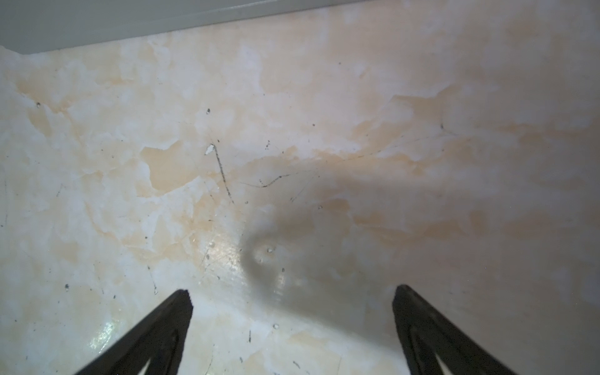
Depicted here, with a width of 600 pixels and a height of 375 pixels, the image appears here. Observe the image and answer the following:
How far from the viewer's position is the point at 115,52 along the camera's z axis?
0.138 m

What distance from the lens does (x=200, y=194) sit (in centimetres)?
12.6

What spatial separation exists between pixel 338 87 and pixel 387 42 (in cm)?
3.0

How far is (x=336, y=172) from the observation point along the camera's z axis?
110mm

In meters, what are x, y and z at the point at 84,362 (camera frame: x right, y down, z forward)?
(-0.144, 0.121, 0.147)

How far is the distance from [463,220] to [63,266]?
0.823 ft

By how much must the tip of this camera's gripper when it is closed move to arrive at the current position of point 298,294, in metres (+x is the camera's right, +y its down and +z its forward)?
(0.005, 0.009, 0.020)

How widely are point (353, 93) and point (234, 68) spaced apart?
68 millimetres

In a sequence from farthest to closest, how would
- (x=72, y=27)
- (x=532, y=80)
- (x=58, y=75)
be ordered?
(x=58, y=75) → (x=72, y=27) → (x=532, y=80)

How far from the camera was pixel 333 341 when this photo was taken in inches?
4.36

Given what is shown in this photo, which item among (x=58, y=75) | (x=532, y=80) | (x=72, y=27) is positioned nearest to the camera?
(x=532, y=80)

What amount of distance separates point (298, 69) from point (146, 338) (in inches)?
4.85

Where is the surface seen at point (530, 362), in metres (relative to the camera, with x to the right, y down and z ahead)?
(0.106, 0.076, 0.093)

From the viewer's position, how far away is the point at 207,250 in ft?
0.412

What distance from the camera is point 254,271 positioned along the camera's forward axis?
12.0cm

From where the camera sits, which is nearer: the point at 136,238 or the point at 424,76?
the point at 424,76

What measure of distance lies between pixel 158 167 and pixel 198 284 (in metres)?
0.072

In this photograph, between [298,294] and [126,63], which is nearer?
[298,294]

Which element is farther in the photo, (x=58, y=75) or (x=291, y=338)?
(x=58, y=75)

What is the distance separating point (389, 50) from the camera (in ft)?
0.339

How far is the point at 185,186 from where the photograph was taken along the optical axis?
12.8 centimetres

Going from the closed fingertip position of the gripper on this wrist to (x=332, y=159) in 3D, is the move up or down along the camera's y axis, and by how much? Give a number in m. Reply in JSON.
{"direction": "up", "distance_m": 0.059}

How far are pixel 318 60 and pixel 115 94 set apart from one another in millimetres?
133

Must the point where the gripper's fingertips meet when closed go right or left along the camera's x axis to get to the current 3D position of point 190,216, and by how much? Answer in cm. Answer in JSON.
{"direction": "left", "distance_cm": 6.0}

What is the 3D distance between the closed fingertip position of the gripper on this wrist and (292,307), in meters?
0.026

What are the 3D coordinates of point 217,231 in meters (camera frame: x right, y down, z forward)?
(-0.043, 0.029, 0.124)

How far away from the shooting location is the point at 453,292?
0.325 ft
